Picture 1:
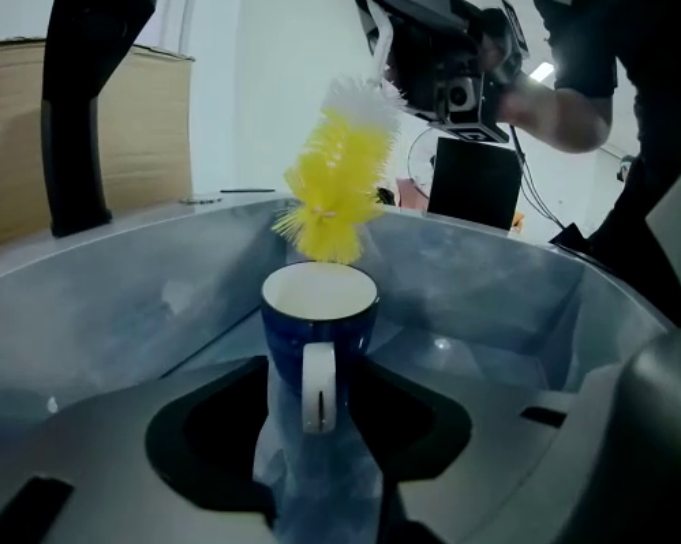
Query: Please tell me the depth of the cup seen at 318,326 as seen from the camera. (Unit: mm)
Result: 104 millimeters.
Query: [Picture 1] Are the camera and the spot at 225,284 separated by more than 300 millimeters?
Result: No.
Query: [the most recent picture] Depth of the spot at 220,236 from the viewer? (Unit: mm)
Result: 163 millimeters.
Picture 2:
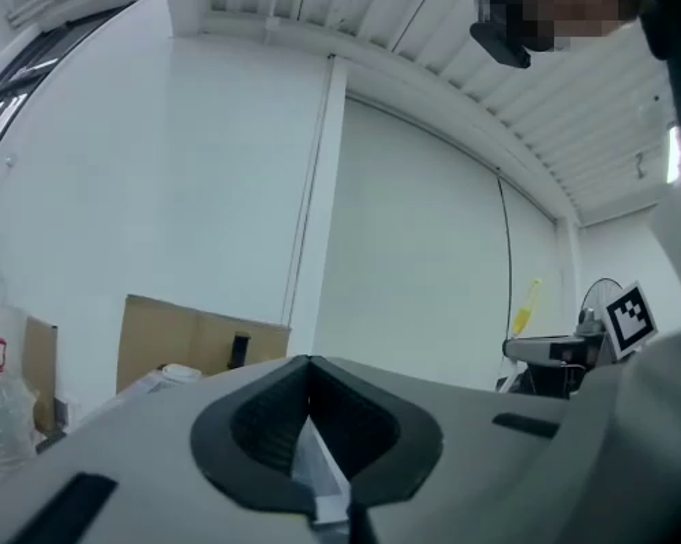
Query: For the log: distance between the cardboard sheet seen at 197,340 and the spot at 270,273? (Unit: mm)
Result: 356 millimeters.
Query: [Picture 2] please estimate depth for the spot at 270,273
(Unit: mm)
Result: 741 millimeters.
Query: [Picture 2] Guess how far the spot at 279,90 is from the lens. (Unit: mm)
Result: 853 millimeters.
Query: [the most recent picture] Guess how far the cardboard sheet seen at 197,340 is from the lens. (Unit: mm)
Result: 579 millimeters.
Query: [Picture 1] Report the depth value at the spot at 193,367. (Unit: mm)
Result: 152 millimeters.
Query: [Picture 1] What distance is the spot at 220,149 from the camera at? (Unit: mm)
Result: 266 millimeters.
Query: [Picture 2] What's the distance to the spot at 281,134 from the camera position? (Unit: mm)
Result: 827 millimeters.
